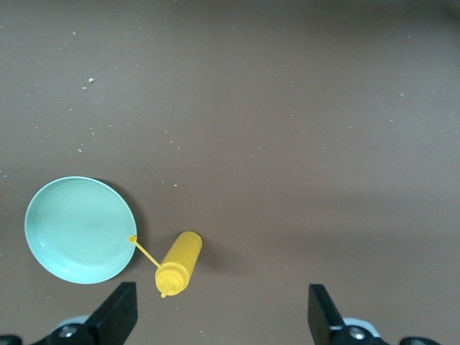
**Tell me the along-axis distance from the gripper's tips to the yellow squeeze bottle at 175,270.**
0.237 m.

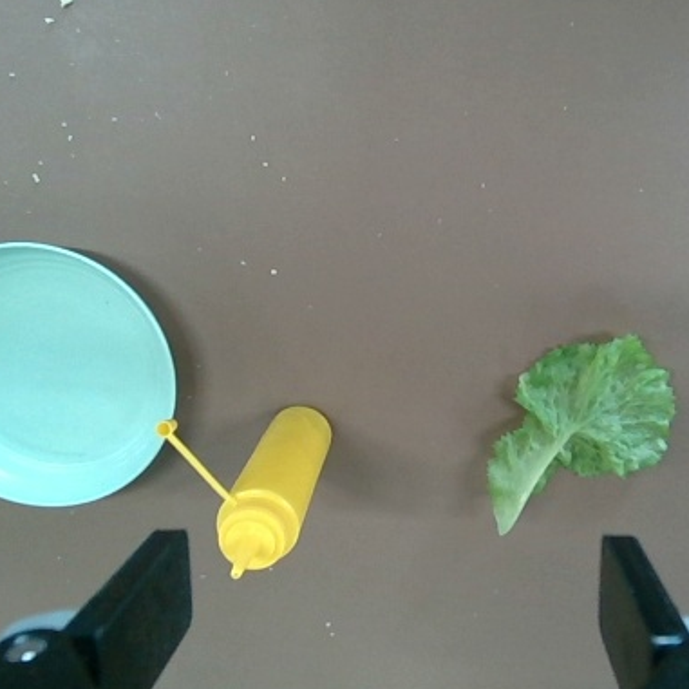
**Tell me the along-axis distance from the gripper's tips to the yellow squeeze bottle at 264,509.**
0.217 m.

